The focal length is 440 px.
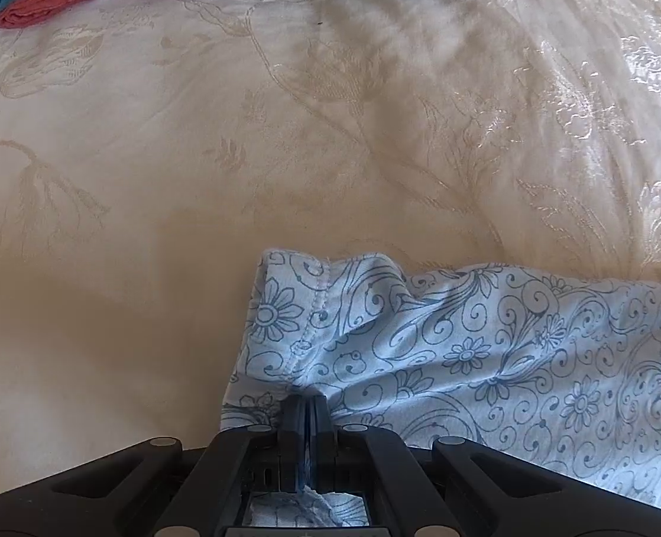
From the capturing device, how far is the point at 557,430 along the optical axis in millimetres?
147

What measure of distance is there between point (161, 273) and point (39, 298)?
4.9cm

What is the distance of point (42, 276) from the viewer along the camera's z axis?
13.8 centimetres

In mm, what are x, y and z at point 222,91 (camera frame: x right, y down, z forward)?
(-45, -77, 176)

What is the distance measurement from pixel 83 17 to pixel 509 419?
10.98 inches

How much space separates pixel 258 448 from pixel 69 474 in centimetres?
4.4

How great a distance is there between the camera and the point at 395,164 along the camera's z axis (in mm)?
174

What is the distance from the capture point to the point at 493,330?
0.450ft

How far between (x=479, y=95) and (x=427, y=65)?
0.028 m

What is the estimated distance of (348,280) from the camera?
13.1 centimetres

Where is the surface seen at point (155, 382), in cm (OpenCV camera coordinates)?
(-5.9, 3.8, 13.6)

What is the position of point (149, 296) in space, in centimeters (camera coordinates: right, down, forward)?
(-6.3, 0.9, 14.5)

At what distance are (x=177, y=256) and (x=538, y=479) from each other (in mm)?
132

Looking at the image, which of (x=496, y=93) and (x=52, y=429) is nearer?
(x=52, y=429)

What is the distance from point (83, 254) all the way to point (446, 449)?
0.137 metres

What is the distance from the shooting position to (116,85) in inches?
6.70

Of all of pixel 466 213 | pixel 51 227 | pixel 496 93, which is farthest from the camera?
pixel 496 93

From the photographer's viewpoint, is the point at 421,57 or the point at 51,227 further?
the point at 421,57

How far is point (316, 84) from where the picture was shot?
0.603 ft

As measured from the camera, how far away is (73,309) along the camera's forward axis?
137mm

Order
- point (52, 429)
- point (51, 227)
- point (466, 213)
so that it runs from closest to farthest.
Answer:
point (52, 429)
point (51, 227)
point (466, 213)

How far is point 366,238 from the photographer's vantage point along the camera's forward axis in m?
0.163

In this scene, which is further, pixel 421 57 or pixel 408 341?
pixel 421 57
